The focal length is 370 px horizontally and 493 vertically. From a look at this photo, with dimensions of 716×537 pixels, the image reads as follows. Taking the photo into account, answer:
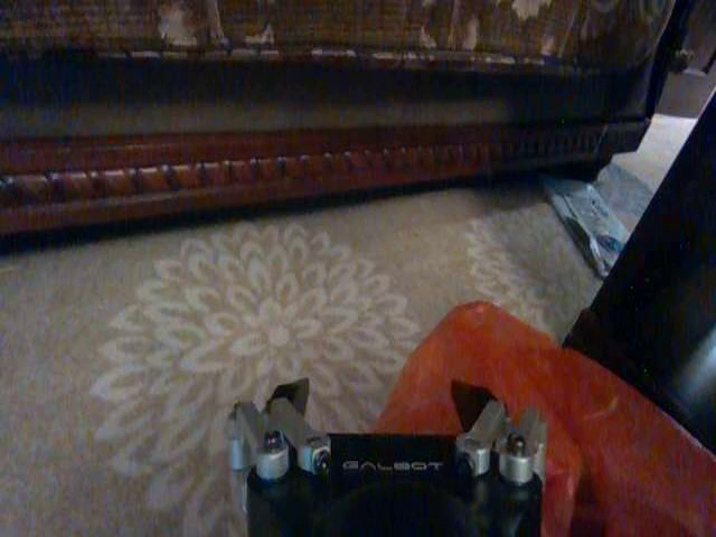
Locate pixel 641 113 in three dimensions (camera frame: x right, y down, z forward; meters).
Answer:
(0.843, -0.362, 1.100)

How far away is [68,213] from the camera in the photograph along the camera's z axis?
461 millimetres

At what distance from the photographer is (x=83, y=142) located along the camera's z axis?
446 mm

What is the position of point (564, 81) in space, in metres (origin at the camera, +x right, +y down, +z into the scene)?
(0.472, -0.338, 0.854)

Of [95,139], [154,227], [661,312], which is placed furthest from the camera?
[154,227]

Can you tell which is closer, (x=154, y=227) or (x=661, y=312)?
(x=661, y=312)

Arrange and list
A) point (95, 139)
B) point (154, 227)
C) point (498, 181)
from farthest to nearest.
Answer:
point (498, 181)
point (154, 227)
point (95, 139)

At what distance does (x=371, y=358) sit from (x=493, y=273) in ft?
1.108

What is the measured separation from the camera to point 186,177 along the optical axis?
0.515 meters

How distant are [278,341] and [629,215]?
1068 millimetres

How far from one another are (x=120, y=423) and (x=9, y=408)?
4.45 inches

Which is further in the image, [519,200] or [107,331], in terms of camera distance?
[519,200]

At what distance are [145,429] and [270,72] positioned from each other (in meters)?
0.378

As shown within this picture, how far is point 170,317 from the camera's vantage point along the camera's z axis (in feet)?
1.694

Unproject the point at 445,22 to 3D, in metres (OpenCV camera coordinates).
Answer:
(0.115, -0.263, 0.511)

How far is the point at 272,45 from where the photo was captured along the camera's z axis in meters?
0.418

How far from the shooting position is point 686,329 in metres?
0.485

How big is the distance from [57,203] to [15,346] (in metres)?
0.140

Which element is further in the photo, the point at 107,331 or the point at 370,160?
the point at 370,160

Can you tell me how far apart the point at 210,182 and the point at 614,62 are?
0.819 metres

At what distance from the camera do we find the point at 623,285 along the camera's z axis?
0.549 m

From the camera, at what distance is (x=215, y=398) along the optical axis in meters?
0.455

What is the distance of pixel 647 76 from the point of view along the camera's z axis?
1.030m
